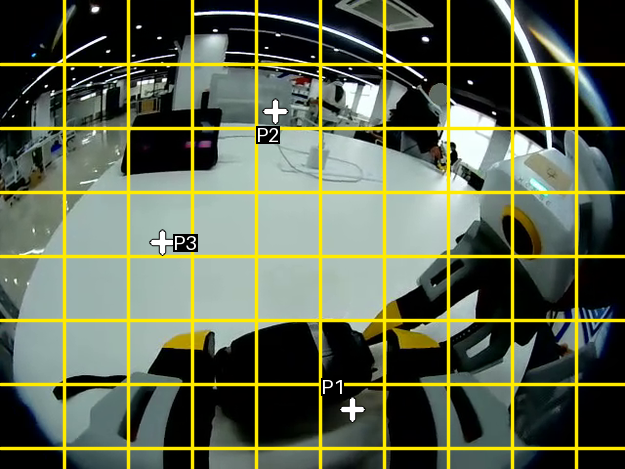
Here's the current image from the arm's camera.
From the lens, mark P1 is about 12.4 centimetres away.
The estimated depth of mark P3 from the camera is 21.2 centimetres.
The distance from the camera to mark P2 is 102.6 centimetres.
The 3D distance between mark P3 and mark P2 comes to 109.6 centimetres.
